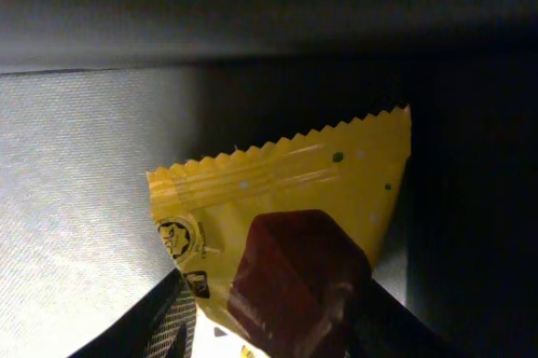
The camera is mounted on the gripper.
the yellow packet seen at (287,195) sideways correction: Right 6 mm
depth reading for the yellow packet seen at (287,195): 75 mm
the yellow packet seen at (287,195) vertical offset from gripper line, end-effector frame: Up 34 mm
